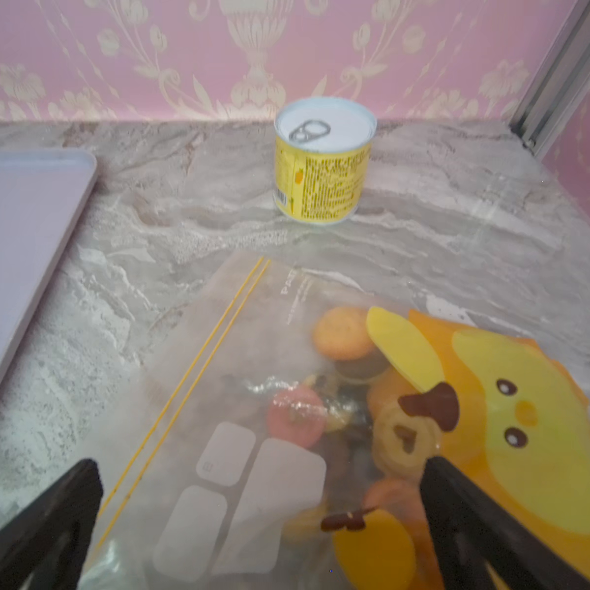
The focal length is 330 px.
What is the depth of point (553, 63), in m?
0.35
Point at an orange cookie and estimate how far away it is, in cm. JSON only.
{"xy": [342, 340], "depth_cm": 18.5}
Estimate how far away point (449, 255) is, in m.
0.25
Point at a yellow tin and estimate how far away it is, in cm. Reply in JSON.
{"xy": [326, 128], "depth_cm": 24.0}
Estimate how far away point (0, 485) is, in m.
0.16
